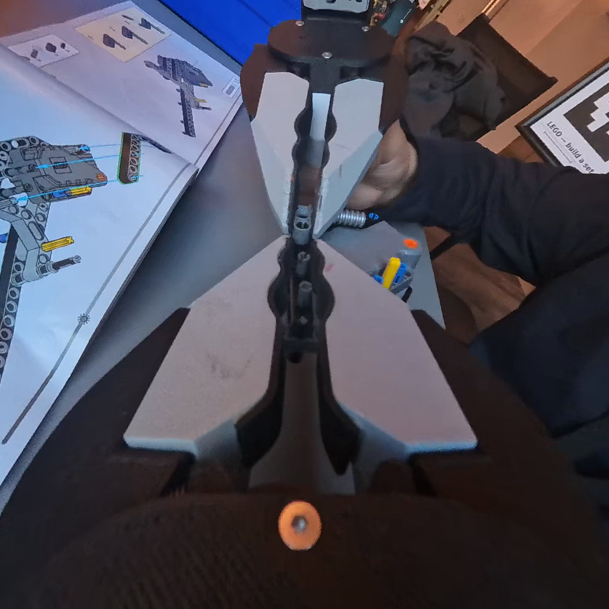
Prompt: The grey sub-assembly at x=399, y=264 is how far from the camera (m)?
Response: Approximately 0.176 m.

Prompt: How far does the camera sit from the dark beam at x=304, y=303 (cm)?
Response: It's roughly 13.7 cm from the lens.

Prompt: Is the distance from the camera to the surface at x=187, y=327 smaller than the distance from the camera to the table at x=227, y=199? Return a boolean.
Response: true

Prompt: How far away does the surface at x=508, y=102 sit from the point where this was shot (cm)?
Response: Its depth is about 105.2 cm.

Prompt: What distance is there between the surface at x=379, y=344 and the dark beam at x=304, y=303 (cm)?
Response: I get 5.5 cm.

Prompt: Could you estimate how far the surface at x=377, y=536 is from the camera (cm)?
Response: Its depth is about 5.2 cm.

